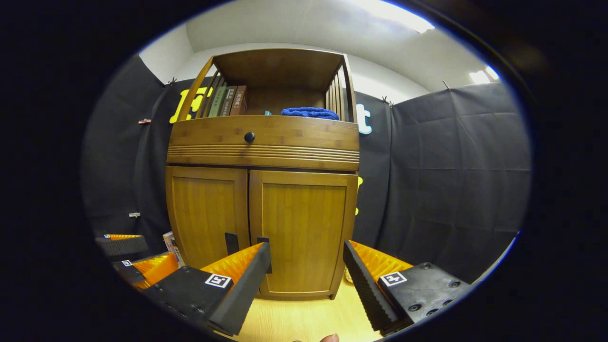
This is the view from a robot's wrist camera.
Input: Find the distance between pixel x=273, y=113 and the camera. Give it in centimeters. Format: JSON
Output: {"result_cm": 74.6}
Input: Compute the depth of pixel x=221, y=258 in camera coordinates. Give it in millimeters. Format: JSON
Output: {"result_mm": 326}
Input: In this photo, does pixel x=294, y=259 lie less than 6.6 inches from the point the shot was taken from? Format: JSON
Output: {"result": false}
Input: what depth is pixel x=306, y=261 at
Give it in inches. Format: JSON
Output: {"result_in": 14.1}
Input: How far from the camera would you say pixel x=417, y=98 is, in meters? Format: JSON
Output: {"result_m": 0.824}
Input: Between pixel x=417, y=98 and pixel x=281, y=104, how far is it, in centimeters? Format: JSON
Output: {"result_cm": 106.0}
